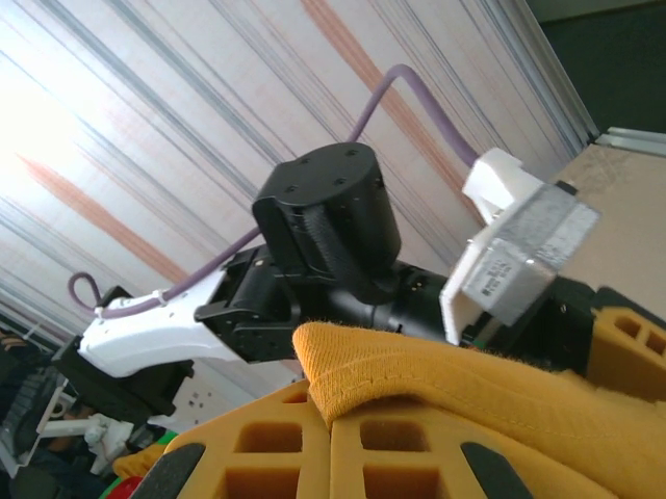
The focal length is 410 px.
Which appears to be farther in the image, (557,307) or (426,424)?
(557,307)

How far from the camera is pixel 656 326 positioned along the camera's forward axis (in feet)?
0.581

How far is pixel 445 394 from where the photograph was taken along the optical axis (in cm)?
7.4

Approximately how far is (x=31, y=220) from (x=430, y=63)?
761 millimetres

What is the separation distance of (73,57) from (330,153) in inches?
24.46

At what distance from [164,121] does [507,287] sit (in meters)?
0.679

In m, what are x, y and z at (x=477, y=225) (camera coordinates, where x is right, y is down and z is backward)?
(0.309, -0.046, -0.863)

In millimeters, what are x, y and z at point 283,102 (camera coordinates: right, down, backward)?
(-82, -252, -712)

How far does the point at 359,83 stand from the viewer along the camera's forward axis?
0.720m

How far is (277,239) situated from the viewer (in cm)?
22.9

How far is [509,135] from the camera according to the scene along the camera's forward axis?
798 millimetres

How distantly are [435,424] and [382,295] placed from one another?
0.165 meters

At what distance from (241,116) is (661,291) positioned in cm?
65.9

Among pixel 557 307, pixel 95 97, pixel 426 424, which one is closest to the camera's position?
pixel 426 424

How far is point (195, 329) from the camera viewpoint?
30.1 centimetres

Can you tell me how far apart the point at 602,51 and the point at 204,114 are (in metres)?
2.687

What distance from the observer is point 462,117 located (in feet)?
2.529

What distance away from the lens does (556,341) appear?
0.191 meters

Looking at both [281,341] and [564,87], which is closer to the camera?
[281,341]

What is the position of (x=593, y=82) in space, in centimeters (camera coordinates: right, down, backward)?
(146.7, -91.7, -226.5)

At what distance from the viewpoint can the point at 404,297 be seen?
0.762ft

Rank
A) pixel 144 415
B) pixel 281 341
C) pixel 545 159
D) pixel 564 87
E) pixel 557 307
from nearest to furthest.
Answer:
pixel 557 307 → pixel 281 341 → pixel 144 415 → pixel 564 87 → pixel 545 159

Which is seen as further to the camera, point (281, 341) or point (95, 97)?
point (95, 97)
